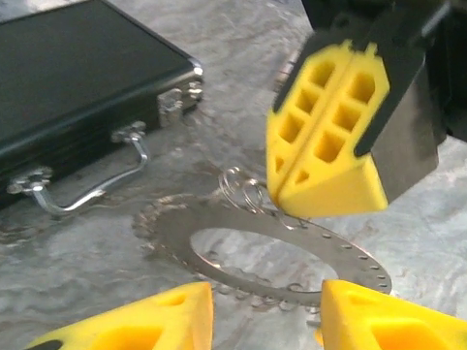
If a curtain were drawn across the photo starting from the left edge, would the metal handle be hidden before the centre is?
yes

To close up the packing gap between the gripper and the metal handle, which direction should the metal handle be pushed, as seen from the camera, left or right?
right

Would pulling the black case at 43,85 to the right bring it closer to the centre of the photo?
yes

